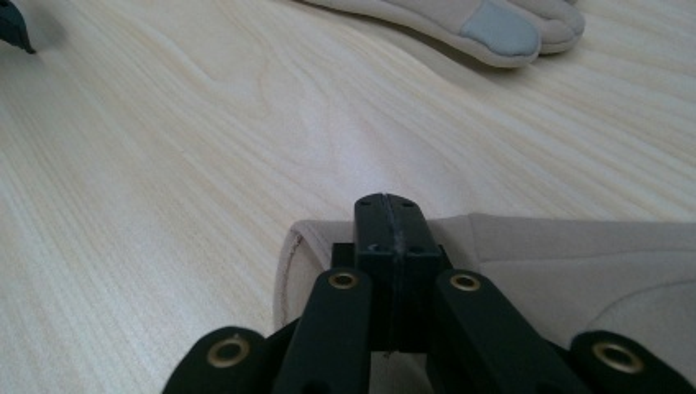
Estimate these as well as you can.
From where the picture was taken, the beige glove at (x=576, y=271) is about 4 in away.
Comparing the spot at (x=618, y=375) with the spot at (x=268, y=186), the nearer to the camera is the spot at (x=618, y=375).
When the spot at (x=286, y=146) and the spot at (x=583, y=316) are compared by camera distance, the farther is the spot at (x=286, y=146).
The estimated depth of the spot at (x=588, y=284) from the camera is 4 in.
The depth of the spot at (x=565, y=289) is 4 in.
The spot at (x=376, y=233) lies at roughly 3 in from the camera.
